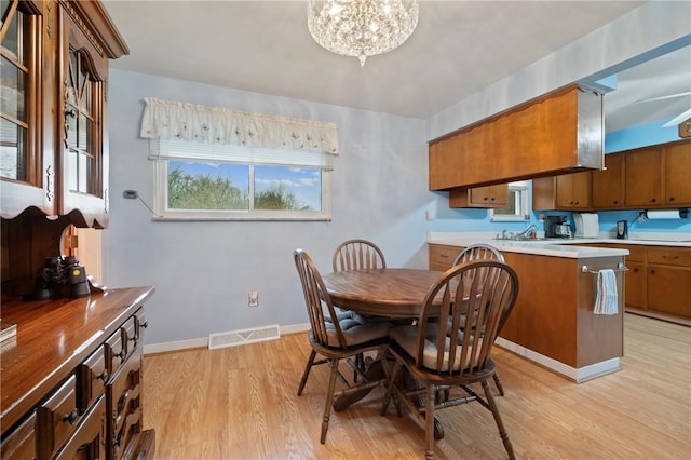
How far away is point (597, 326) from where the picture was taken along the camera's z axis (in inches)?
83.0

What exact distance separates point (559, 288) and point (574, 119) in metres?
1.21

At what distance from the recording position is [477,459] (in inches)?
53.6

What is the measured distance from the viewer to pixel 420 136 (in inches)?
140

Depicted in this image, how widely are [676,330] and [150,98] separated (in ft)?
17.7

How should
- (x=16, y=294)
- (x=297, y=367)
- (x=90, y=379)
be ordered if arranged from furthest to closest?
(x=297, y=367) > (x=16, y=294) > (x=90, y=379)

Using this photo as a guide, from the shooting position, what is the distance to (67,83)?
3.48ft

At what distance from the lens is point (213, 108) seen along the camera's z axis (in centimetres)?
261

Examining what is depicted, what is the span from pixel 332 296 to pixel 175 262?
1707 mm

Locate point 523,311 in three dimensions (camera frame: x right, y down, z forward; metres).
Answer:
(1.45, 0.66, 2.41)

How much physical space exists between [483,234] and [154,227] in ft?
11.9

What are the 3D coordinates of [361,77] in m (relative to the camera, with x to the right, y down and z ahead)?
(0.13, -1.29, 2.50)

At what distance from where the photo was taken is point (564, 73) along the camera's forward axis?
2105 mm

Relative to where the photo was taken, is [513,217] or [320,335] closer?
[320,335]

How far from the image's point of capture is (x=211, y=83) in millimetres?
2627

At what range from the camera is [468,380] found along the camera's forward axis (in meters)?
1.29

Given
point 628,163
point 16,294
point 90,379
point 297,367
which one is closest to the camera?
point 90,379

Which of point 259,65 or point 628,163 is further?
point 628,163

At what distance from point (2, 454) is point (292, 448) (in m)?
1.20

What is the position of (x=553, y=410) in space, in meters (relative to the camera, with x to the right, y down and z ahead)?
(1.20, 1.05, 1.71)

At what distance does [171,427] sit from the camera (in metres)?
1.57

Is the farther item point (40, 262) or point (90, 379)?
point (40, 262)

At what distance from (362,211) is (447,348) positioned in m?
1.98
